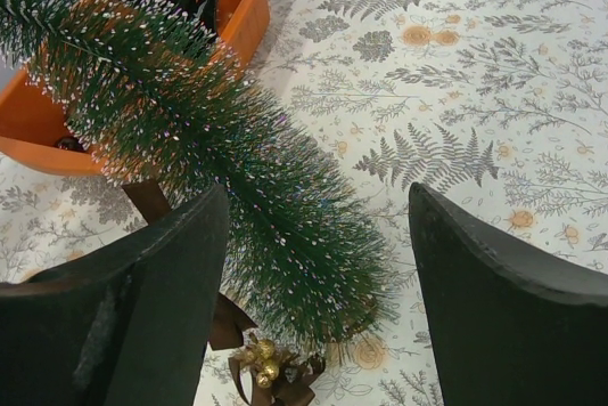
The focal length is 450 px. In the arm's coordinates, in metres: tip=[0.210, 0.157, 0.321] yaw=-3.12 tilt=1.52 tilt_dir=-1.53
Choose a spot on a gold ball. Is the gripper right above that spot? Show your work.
Gold ball: at (269, 368)
Where the gripper would land: (404, 369)
Offset right in the picture ≈ -0.091 m
Offset up in the picture ≈ -0.011 m
Picture right, in the arm's axes = (cos(yaw), sin(yaw)) = (cos(-3.12), sin(-3.12)) = (-1.000, -0.022)
Picture up, in the arm's axes = (-sin(yaw), cos(yaw)) = (0.022, -1.000)
Move = offset right × picture right + offset up × picture up = -0.091 × (-1.000, -0.022) + (-0.011) × (0.022, -1.000) = (0.091, 0.013) m
Target = tip + move = (0.210, 0.157) + (0.091, 0.013) = (0.301, 0.170) m
Length of the move = √(0.091² + 0.013²) = 0.092 m
Lined up (within 0.02 m)? 0.092 ≥ 0.02, so no
